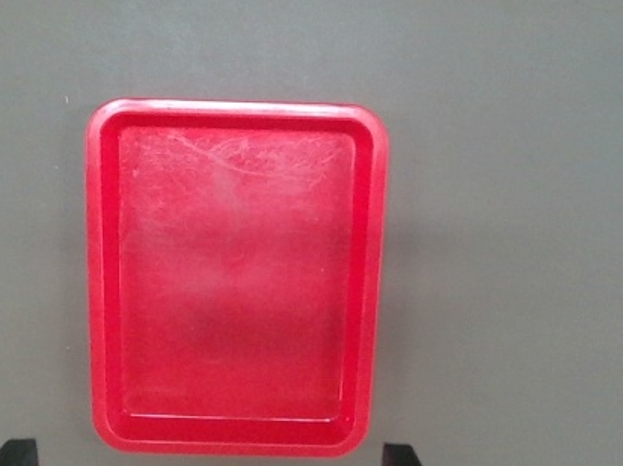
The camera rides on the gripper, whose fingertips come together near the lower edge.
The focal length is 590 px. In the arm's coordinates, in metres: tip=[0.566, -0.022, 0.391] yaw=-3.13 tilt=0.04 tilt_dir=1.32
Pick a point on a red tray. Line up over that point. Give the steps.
Red tray: at (230, 270)
Where the gripper would land: (242, 242)
Gap right in the image ≈ -0.012 m
Gap up in the image ≈ -0.027 m
Image right, in the arm's axes = (cos(yaw), sin(yaw)) = (cos(-3.13), sin(-3.13)) = (-1.000, -0.012)
Image up, in the arm's axes = (-sin(yaw), cos(yaw)) = (0.012, -1.000)
Move = gap right × image right + gap up × image up = -0.012 × (-1.000, -0.012) + (-0.027) × (0.012, -1.000) = (0.012, 0.027) m
New position = tip + move = (0.566, -0.022) + (0.012, 0.027) = (0.578, 0.005) m
Length of the move = √(0.012² + 0.027²) = 0.030 m
Lined up already (within 0.02 m)? 0.030 ≥ 0.02, so no
